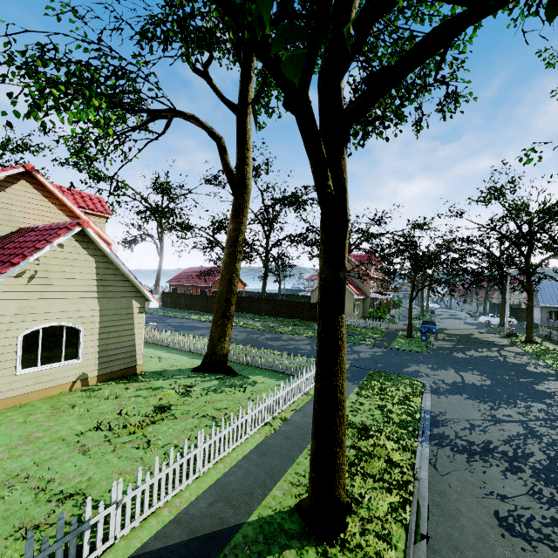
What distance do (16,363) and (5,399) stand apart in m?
1.18

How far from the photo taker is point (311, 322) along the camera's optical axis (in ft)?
109

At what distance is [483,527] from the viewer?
225 inches

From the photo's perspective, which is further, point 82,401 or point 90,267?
point 90,267

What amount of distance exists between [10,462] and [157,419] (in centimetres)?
340

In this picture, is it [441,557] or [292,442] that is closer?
[441,557]

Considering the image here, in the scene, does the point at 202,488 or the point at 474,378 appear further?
the point at 474,378

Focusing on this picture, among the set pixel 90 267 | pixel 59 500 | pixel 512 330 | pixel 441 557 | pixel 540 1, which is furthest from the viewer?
pixel 512 330

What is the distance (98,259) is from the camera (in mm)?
11586

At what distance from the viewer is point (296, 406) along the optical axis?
35.1 ft

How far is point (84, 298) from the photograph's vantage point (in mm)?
11148

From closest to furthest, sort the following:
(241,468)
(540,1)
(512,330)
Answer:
(540,1)
(241,468)
(512,330)

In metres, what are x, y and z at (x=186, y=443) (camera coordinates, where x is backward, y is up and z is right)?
(-6.21, -3.66, -2.07)

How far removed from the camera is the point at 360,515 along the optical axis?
5.75 m

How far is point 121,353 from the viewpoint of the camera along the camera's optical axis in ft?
41.2

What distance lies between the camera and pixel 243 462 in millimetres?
7234

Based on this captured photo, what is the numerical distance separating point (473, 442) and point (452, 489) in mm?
2944

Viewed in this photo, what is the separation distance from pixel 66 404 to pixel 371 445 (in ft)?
33.6

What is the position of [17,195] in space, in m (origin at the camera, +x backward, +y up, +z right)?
(-13.05, 3.89, -12.25)

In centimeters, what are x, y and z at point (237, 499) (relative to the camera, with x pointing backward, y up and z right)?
(-601, -474, -89)

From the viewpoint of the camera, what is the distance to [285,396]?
34.2 feet

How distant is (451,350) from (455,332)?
11741mm

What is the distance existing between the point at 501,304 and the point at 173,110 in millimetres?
46083
